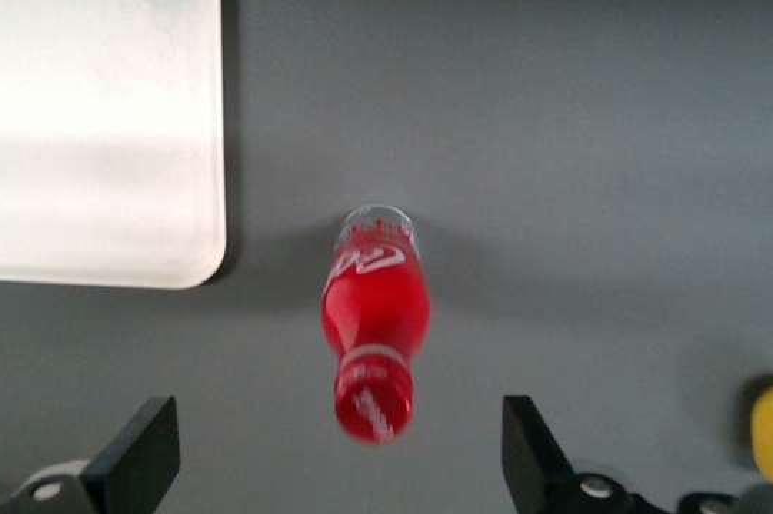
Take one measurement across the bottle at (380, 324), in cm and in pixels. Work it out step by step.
Physical size ≈ 4.7 cm
Edges: (323, 324), (429, 324)
Apparent size = 429 - 323 = 106 px
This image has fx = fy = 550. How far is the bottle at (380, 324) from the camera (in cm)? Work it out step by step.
Distance from the camera = focal length * physical size / apparent size = 550 * 4.7 / 106 = 24.4 cm
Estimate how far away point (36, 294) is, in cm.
37.5
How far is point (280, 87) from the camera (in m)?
0.337
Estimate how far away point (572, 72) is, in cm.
33.4
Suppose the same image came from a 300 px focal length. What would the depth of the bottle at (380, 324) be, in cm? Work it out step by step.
Distance from the camera = focal length * physical size / apparent size = 300 * 4.7 / 106 = 13.3 cm
